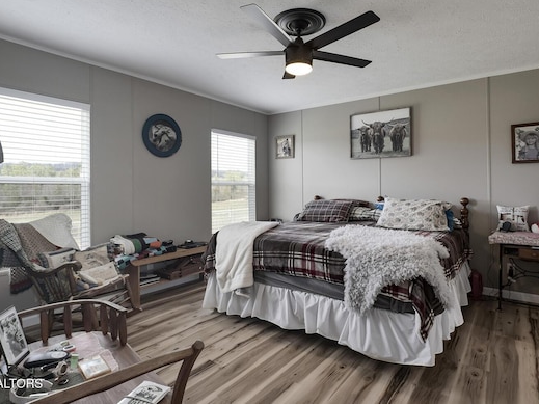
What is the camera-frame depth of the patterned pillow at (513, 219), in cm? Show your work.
Opposite edges: (496, 208), (529, 208)
Actual size across the line of sight ≈ 34.3 cm
Size in pixels = 529 − 496 = 33 px
Focal length ≈ 330 px
Depth = focal length × actual size / size in pixels = 330 × 34.3 / 33 = 343.0 cm
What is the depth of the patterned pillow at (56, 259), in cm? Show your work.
Opposite edges: (38, 260), (76, 252)
Actual size across the line of sight ≈ 31.4 cm
Size in pixels = √((76 − 38)² + (260 − 252)²) = 39 px
Depth = focal length × actual size / size in pixels = 330 × 31.4 / 39 = 265.7 cm
